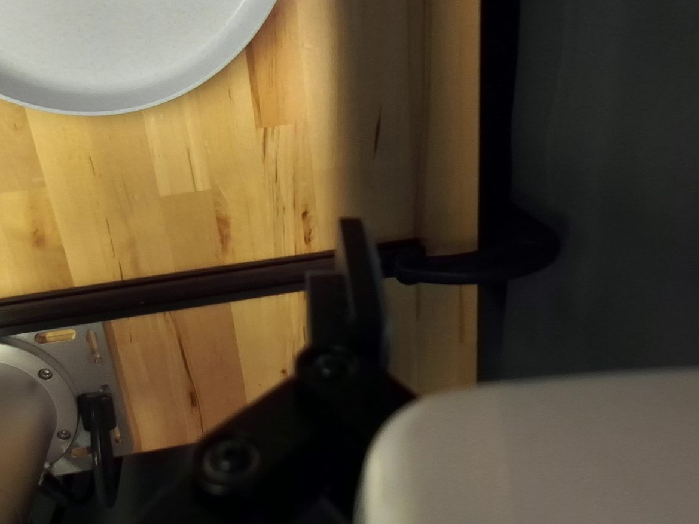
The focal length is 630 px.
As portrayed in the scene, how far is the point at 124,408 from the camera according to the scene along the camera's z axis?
47.4 centimetres

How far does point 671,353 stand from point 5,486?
413 mm

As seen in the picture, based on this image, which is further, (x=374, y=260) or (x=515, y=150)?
(x=515, y=150)

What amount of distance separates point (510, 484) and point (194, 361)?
16.80 inches

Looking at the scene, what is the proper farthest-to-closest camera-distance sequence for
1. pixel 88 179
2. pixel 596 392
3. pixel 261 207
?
pixel 261 207 > pixel 88 179 > pixel 596 392

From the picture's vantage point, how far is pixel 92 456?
476 millimetres

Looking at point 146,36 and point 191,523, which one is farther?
point 146,36

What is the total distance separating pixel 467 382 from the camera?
536 mm

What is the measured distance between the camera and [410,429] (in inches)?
2.97

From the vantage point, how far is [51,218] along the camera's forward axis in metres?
0.405

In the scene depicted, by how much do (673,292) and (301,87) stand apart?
26.5cm

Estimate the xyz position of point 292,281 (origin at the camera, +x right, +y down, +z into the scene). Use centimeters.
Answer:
(-4.1, 1.4, 45.0)

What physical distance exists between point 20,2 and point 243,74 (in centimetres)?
13.5

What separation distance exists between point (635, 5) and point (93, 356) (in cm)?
42.6

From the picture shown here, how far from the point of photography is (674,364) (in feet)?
1.389

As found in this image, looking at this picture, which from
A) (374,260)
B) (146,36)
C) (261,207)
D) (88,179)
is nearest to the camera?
(374,260)

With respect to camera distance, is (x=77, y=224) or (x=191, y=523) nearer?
(x=191, y=523)

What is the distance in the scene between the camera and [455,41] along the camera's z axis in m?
0.414

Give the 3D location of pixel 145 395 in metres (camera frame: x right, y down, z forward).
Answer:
(-0.156, 0.103, 0.473)

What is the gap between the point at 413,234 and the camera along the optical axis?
0.467 meters

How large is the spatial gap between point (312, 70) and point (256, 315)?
0.179 metres

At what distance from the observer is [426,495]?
2.69 inches

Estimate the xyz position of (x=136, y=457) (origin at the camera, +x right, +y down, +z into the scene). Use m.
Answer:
(-0.172, 0.159, 0.500)
